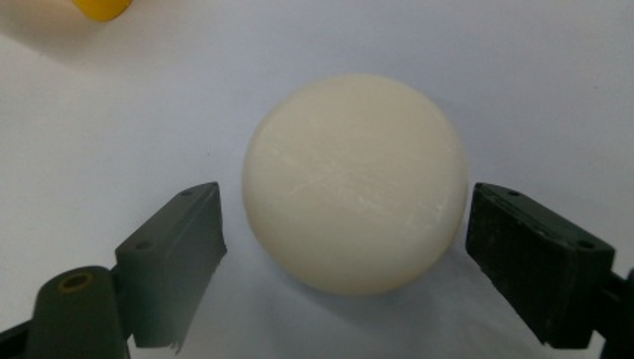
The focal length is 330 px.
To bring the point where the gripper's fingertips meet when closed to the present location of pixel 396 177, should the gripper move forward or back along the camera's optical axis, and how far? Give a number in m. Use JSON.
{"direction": "back", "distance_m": 0.024}

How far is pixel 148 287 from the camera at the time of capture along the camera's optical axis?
0.062 m

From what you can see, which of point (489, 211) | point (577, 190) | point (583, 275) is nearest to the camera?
point (583, 275)

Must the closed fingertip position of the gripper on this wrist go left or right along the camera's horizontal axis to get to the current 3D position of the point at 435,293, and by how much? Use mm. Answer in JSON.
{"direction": "right", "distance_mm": 33}

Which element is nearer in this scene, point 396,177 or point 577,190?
point 396,177

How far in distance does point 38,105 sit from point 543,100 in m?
0.228

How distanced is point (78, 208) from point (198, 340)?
0.077 meters

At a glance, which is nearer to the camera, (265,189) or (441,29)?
(265,189)

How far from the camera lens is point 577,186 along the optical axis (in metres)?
0.119

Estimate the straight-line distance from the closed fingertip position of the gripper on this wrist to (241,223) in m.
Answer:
0.044

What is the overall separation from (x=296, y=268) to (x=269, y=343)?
4.4cm

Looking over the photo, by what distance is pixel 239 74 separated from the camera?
149 millimetres

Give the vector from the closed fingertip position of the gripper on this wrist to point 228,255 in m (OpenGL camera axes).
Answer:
(-0.043, -0.023, -0.014)

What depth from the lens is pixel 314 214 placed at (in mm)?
88

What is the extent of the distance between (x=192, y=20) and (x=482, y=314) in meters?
0.180

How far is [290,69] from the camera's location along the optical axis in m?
0.146

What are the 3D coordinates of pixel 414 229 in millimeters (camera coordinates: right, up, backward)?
(26, -13, -86)

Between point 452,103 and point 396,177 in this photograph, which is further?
point 452,103

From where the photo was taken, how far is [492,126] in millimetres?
129

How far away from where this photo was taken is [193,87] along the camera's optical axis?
150 mm

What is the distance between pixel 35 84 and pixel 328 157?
0.164m

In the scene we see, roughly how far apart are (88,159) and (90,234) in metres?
0.034

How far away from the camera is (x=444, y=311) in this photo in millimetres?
113

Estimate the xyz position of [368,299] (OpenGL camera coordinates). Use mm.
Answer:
(19, -43, -116)

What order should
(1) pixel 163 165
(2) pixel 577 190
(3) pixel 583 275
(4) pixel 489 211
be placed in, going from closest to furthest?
(3) pixel 583 275
(4) pixel 489 211
(2) pixel 577 190
(1) pixel 163 165

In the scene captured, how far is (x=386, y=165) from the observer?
9.0 cm

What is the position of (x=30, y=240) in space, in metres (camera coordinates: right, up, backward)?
(-0.121, -0.026, -0.137)
